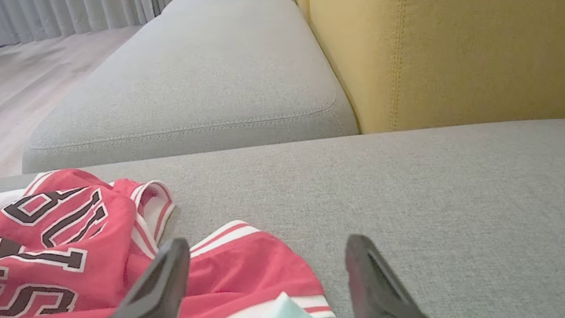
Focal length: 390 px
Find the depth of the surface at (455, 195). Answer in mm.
306 mm
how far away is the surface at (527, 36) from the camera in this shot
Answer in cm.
49.2 cm
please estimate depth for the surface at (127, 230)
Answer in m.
0.216 m
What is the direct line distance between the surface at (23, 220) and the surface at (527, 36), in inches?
21.9 in
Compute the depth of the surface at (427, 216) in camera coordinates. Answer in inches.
11.2 in
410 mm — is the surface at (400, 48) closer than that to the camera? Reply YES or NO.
NO
